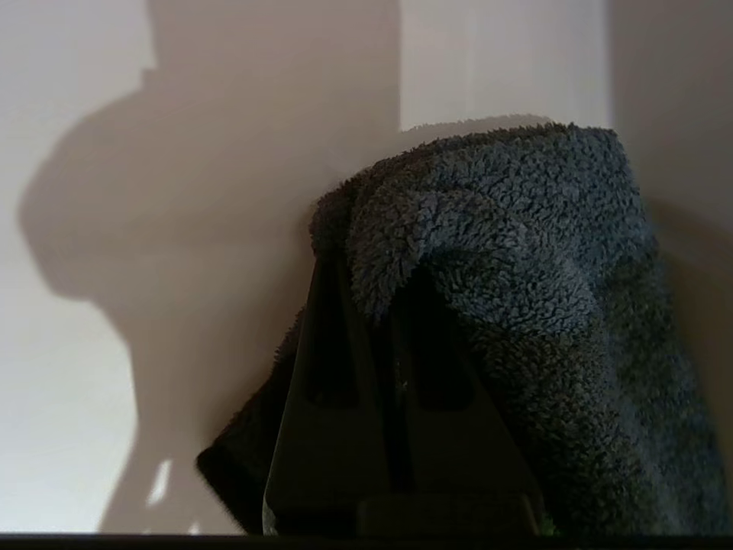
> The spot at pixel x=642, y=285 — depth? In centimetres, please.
approximately 13.8 cm
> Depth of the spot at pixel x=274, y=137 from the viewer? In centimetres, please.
approximately 13.7 cm
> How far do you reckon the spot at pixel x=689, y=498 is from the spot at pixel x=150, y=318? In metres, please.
approximately 0.151 m
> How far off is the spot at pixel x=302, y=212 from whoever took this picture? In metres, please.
approximately 0.140 m
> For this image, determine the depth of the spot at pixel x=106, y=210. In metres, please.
approximately 0.128 m
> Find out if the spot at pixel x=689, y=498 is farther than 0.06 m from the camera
yep
